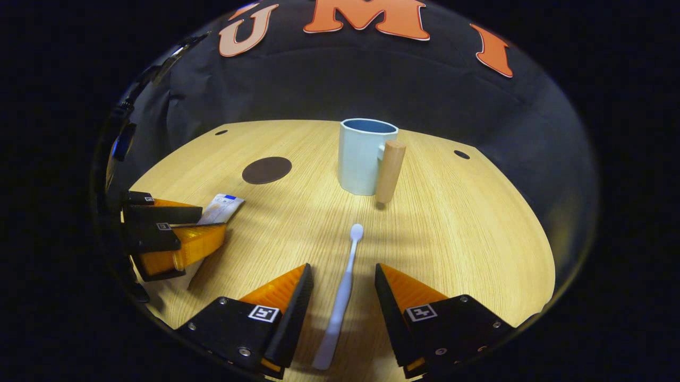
Depth of the surface at (349, 292) from the viewer, in millimeters?

about 138 mm

Which has the lower depth value, the surface at (385, 199) or the toothbrush at pixel (342, 294)?

the toothbrush at pixel (342, 294)

Tell me whether the surface at (210, 165) is closer to the camera than the surface at (434, 246). Return a boolean.

false

Distance of the cup at pixel (364, 157) from the lens, in millimeters?

about 200 mm

The surface at (236, 228) is it farther from camera than the surface at (410, 147)? Return a boolean.

false

